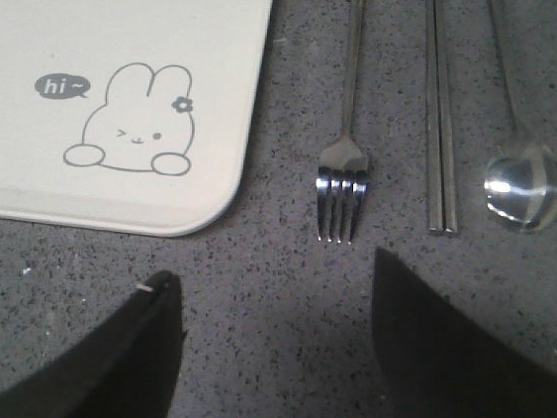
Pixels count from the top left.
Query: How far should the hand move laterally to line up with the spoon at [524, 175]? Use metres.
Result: Right by 0.122 m
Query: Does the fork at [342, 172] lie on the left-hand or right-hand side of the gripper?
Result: Right
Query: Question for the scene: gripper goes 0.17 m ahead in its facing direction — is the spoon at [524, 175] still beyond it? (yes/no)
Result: No
